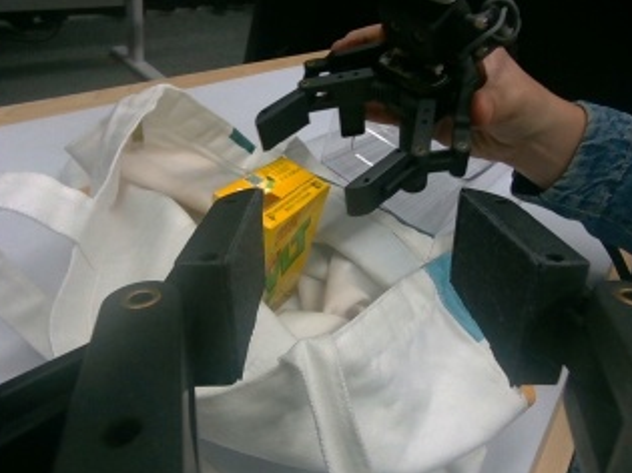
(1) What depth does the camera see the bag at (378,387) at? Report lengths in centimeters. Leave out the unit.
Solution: 21.2
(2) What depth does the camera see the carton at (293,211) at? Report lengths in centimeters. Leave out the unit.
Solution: 24.6
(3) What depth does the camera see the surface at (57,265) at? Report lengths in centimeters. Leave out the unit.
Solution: 31.1
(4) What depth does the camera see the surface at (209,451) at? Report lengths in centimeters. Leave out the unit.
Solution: 24.2
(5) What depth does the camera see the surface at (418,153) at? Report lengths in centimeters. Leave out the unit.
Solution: 24.5
